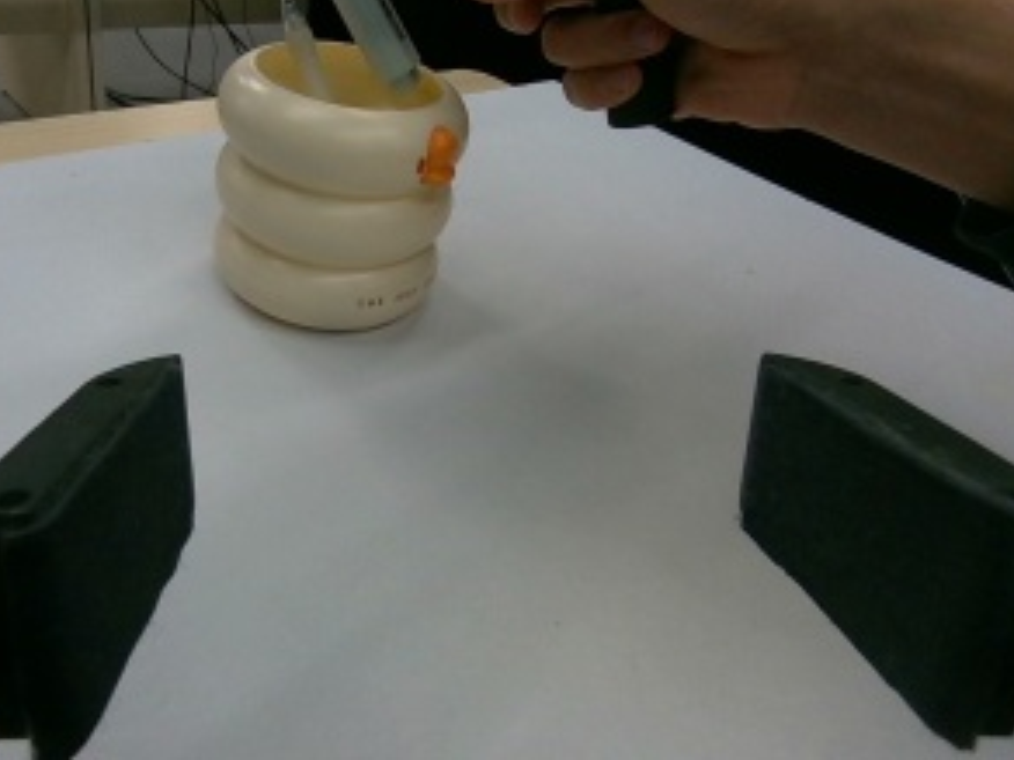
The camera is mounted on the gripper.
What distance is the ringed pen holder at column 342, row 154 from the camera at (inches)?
I'd say 10.8 in.

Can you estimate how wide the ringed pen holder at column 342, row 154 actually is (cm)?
Just about 9.4 cm.

